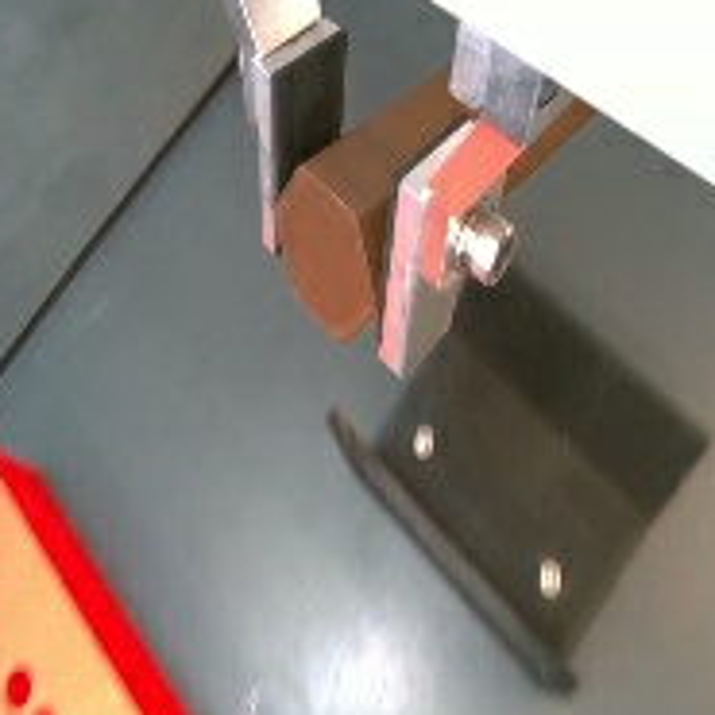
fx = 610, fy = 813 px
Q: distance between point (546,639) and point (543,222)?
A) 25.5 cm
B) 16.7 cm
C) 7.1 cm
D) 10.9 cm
B

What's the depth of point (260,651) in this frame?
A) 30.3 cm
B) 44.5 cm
A

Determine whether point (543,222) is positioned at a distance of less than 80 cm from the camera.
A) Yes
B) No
A

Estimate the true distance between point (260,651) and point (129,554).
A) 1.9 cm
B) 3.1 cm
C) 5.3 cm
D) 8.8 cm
D

